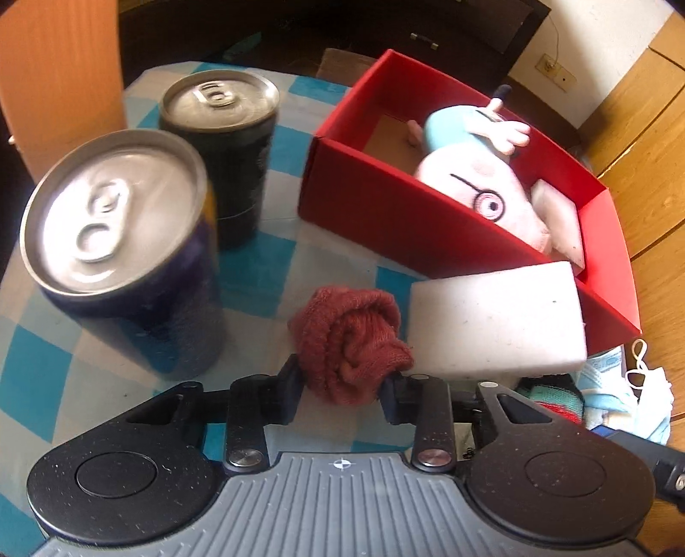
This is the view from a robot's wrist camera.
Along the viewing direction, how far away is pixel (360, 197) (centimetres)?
17.3 cm
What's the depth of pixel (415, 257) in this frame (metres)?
0.202 m
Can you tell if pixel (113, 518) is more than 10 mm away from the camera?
yes
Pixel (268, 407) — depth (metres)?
0.093 m
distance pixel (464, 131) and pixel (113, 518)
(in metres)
0.262 m
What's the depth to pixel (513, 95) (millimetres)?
1011 mm
